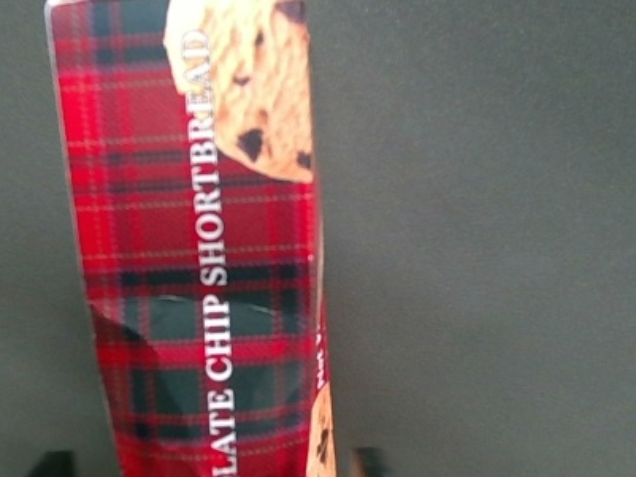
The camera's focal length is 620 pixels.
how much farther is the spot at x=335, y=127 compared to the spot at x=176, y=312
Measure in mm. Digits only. 74
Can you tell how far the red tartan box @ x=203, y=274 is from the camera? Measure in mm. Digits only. 112
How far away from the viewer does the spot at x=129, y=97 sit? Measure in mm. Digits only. 105
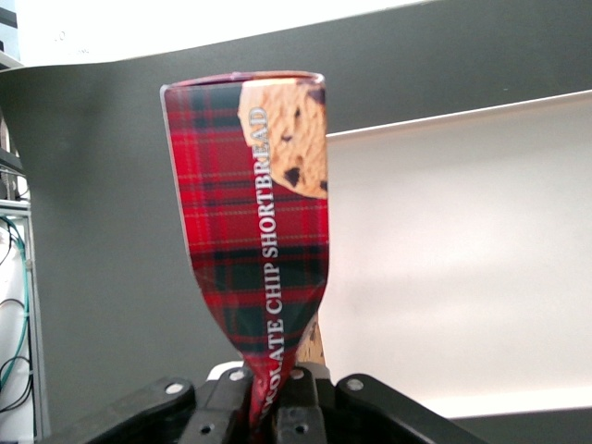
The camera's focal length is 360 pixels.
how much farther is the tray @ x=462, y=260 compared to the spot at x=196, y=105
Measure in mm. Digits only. 254
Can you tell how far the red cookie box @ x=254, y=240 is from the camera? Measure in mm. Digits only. 99
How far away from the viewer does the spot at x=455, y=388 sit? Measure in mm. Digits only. 338
